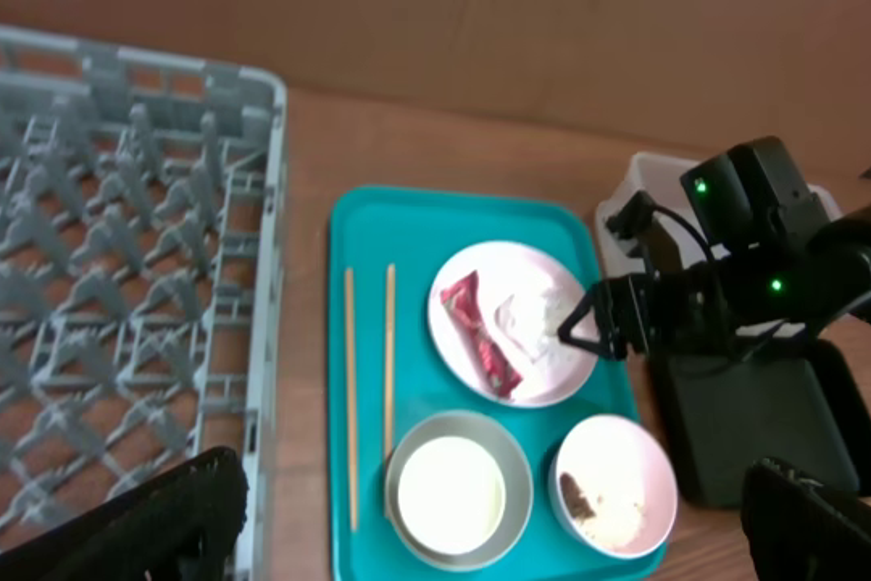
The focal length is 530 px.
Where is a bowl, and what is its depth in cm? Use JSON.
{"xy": [612, 462], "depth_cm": 51.2}
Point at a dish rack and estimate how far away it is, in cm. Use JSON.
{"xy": [134, 152], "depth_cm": 47.6}
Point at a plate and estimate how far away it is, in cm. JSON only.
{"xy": [518, 271], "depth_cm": 58.5}
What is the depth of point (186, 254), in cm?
47.3
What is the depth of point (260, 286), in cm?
38.4
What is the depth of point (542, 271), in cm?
59.2
